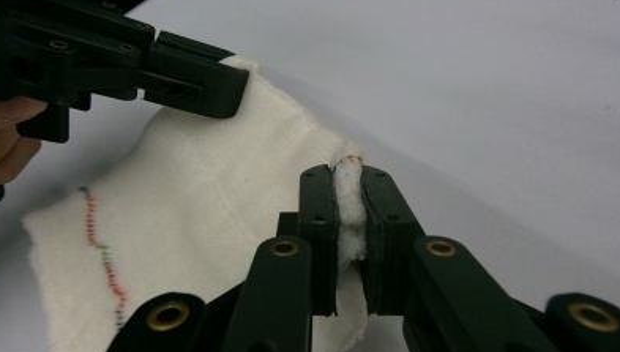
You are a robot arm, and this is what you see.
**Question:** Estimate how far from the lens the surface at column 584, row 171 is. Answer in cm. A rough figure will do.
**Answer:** 13

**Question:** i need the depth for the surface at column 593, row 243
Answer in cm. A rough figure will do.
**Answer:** 12

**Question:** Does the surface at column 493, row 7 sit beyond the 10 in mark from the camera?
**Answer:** no

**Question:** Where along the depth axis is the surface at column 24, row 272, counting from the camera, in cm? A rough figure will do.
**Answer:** 18

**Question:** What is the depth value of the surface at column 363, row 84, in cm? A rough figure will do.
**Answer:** 19

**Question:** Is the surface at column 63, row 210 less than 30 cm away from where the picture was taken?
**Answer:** yes

